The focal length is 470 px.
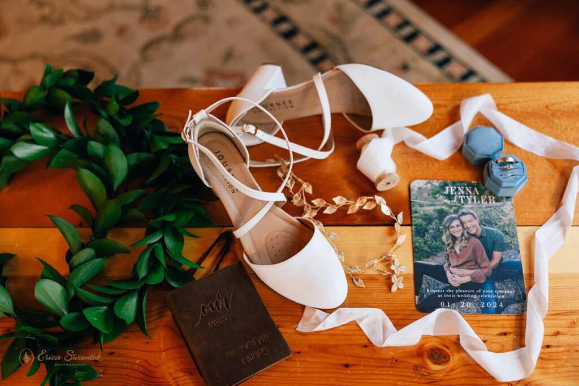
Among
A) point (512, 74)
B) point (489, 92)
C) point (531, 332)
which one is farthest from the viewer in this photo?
point (512, 74)

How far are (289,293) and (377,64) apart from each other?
0.92 metres

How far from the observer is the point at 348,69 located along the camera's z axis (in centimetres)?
83

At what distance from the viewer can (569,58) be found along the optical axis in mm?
1407

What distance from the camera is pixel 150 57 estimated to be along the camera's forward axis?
150 cm

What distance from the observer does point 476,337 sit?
2.31 feet

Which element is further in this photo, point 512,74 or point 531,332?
point 512,74

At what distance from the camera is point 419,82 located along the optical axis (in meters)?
1.41

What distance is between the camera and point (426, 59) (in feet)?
4.72

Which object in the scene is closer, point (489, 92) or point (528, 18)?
point (489, 92)

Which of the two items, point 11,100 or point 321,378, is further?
point 11,100

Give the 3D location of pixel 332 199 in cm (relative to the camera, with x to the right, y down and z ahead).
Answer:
(8, 1, 84)

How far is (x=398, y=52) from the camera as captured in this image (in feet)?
4.76

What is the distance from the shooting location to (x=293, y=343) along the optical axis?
0.74 m

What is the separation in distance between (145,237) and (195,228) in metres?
0.11

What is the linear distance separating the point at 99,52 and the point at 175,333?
3.66 ft

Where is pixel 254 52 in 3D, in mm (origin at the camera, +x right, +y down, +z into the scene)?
(-113, -451, 1496)

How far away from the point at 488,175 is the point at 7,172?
2.86 ft

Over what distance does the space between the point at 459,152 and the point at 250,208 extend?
0.40 meters

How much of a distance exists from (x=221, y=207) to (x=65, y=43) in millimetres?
1058

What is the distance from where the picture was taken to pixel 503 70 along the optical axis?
142 centimetres

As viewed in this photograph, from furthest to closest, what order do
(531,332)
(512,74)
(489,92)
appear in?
(512,74) → (489,92) → (531,332)

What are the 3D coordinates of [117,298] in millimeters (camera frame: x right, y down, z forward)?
(-278, 170, 755)
